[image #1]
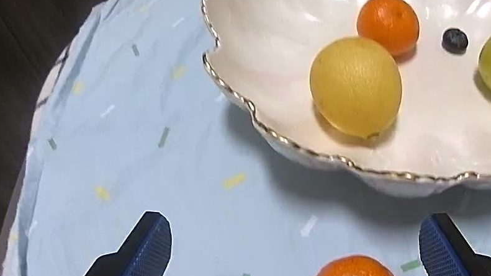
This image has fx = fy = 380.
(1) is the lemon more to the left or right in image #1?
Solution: Right.
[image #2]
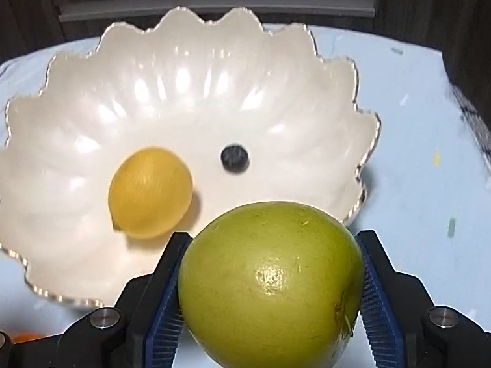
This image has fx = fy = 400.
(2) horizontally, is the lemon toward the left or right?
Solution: Left.
